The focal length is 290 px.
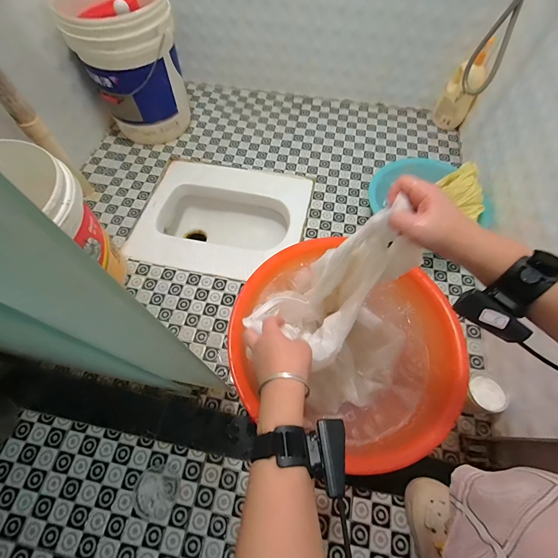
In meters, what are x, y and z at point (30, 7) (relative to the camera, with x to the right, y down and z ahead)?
(-0.663, -0.725, 0.783)

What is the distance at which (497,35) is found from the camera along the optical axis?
0.751 meters

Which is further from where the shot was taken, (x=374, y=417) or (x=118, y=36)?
(x=118, y=36)

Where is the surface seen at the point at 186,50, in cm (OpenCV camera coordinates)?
(-34.7, -85.4, 109.9)

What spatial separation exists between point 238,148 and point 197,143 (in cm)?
15.3

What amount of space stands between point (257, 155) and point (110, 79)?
0.475 meters

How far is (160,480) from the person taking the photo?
0.596 m

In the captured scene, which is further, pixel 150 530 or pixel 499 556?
pixel 150 530

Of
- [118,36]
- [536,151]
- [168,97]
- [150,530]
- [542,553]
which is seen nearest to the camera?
[542,553]

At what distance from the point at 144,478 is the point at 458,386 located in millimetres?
669

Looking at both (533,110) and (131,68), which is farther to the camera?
(131,68)

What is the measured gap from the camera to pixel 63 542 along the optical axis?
57.8cm

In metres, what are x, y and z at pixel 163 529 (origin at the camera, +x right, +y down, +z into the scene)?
(-0.224, 0.485, 0.569)

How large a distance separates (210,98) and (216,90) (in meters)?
0.049

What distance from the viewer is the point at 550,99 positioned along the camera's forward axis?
631mm

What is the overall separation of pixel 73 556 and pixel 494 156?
4.377ft

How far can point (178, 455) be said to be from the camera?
611 mm

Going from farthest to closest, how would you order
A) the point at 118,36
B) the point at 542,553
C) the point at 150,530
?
the point at 118,36 > the point at 150,530 > the point at 542,553

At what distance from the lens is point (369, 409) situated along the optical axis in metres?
0.609

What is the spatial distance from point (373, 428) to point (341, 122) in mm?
1020

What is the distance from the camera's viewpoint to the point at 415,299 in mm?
692

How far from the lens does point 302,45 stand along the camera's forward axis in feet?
3.259

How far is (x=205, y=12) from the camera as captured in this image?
37.64 inches
